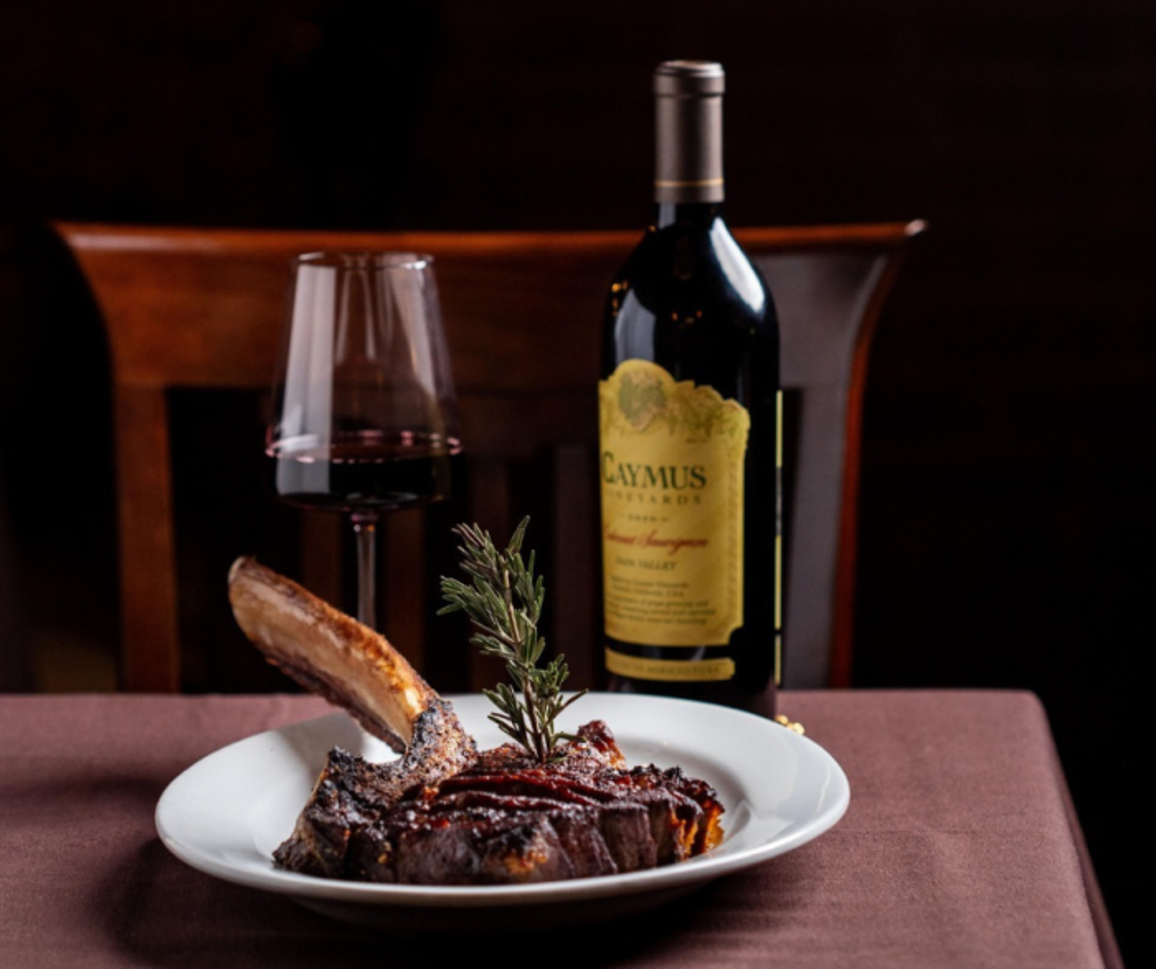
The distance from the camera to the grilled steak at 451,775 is 93.3 cm.
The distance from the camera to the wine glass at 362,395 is 117.6 cm.
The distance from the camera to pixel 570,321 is 148.0 cm.
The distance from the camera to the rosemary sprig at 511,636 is 99.1 cm.
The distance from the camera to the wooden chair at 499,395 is 149.0 cm.
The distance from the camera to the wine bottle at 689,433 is 108.6 cm.
